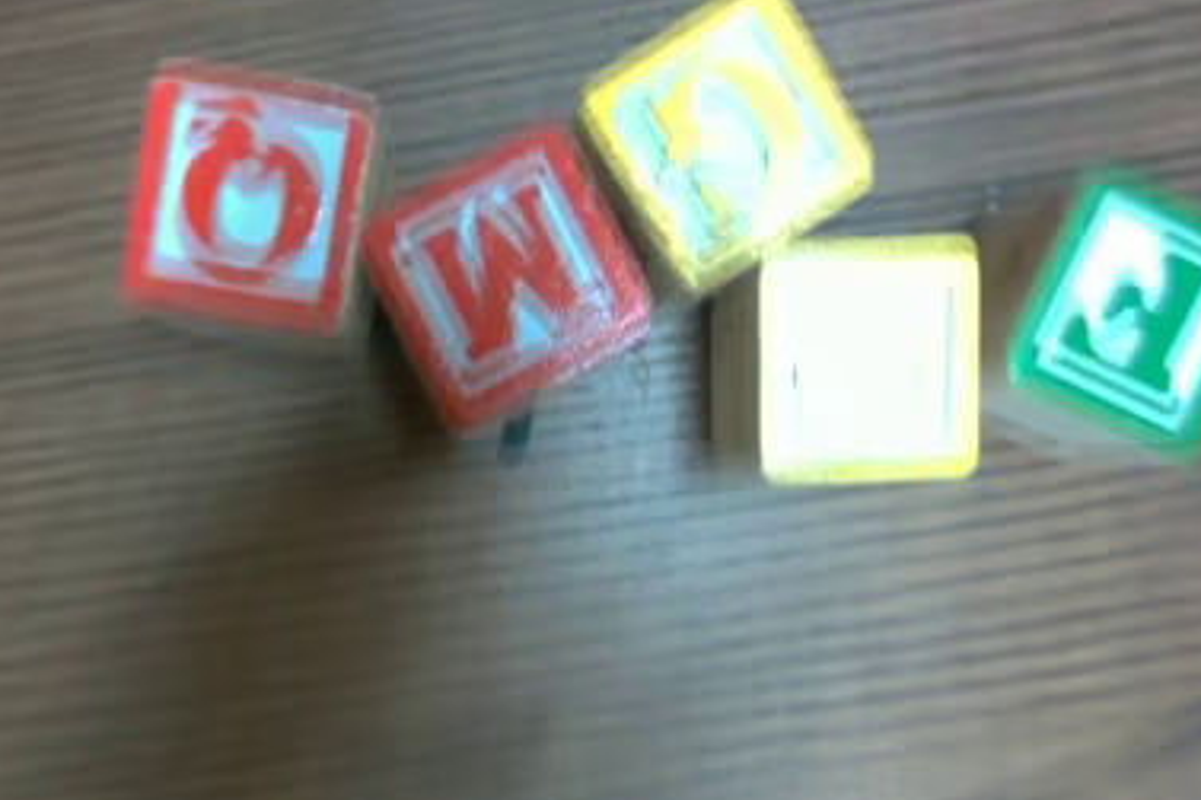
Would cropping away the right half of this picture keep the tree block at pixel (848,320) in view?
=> no
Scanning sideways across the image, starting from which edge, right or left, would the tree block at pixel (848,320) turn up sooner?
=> right
